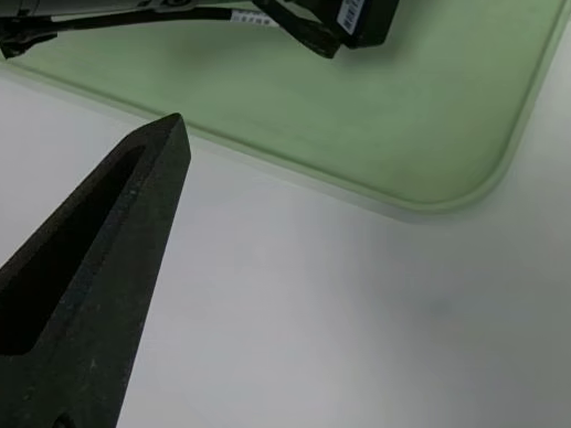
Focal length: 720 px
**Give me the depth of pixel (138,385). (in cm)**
33.2 cm

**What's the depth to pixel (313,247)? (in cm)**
31.7 cm

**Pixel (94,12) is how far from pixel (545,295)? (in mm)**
191 mm

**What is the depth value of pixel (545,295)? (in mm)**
269 mm

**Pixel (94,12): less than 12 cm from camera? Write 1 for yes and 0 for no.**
0

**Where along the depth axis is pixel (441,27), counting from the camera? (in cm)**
32.3 cm

